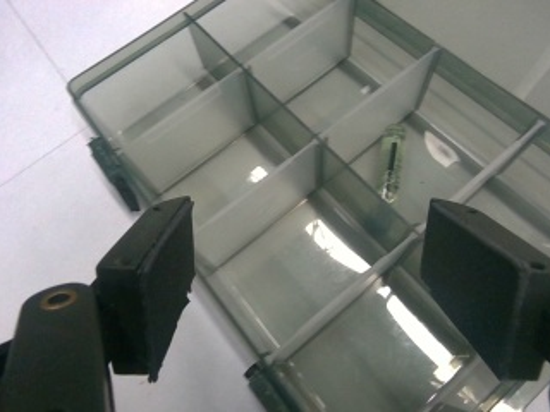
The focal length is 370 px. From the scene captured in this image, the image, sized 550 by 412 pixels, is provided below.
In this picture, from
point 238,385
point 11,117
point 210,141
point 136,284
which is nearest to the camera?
point 136,284

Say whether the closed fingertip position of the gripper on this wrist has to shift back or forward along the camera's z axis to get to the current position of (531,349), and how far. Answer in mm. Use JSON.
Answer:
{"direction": "back", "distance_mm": 43}

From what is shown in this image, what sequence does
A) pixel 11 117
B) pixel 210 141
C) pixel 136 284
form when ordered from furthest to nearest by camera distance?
pixel 11 117
pixel 210 141
pixel 136 284

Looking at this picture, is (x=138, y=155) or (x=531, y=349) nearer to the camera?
(x=531, y=349)

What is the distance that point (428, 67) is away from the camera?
15.7 cm

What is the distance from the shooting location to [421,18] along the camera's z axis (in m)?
0.210

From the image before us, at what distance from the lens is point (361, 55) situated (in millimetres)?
203

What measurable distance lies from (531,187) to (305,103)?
0.113 metres

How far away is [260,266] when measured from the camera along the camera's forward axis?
0.166 meters

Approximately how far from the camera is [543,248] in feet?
0.511

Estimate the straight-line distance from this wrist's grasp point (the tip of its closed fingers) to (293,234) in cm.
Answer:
5.8

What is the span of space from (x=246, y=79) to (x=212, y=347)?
0.378 ft

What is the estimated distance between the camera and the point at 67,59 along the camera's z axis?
22.9 centimetres

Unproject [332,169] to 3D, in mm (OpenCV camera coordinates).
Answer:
(23, -15, 147)

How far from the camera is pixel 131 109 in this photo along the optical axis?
19.4 centimetres

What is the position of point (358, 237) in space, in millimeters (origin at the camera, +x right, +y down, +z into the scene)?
(37, 14, 166)

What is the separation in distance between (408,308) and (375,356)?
0.024 metres

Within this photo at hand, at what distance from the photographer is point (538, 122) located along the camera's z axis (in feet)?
0.432

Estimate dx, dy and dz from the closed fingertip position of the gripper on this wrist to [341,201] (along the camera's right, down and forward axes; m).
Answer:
(0.021, -0.008, 0.053)

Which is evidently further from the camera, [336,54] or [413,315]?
[336,54]

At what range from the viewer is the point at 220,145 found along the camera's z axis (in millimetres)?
187

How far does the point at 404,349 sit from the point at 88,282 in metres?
0.141

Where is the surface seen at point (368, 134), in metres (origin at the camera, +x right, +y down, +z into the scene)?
(0.043, -0.032, 0.170)

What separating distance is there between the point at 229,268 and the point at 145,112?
100mm

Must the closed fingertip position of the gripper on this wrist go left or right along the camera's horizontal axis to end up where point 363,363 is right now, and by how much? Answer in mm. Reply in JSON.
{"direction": "right", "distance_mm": 26}
